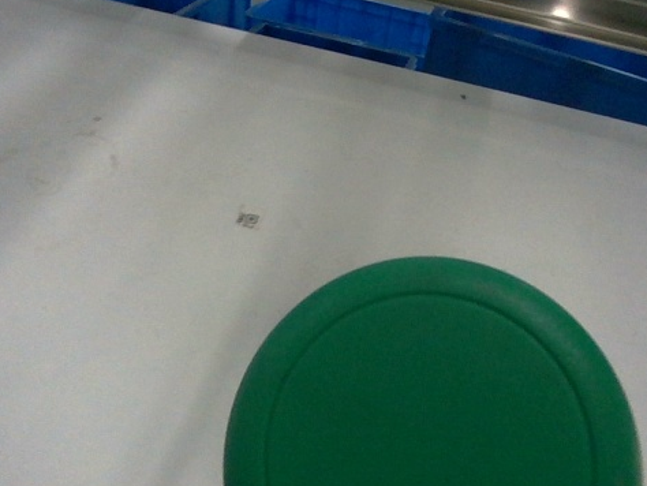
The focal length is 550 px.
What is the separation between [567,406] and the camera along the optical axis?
6.0 centimetres

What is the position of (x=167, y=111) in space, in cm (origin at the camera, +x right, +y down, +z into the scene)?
(-12.6, -10.7, 46.2)

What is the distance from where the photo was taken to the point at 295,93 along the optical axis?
48.8 cm

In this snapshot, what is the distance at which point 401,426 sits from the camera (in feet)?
0.200

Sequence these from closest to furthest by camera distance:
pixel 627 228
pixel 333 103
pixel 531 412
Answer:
pixel 531 412 < pixel 627 228 < pixel 333 103

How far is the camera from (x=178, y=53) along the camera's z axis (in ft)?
1.706

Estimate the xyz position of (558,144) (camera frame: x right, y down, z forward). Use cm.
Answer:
(20.7, -8.7, 46.5)

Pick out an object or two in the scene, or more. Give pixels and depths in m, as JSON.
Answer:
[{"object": "green button", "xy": [433, 425], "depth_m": 0.061}]

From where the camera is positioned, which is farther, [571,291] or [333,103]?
[333,103]

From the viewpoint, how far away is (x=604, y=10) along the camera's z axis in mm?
407

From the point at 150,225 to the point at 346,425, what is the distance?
13.15 inches

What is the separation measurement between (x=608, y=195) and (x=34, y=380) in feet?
1.372

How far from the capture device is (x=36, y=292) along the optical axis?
0.330m

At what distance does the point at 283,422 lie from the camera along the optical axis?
2.49 inches

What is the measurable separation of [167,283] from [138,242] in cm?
4.2

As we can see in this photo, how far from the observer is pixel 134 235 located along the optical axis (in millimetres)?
366

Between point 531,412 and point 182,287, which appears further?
point 182,287

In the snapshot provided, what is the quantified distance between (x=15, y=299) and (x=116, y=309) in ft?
0.188
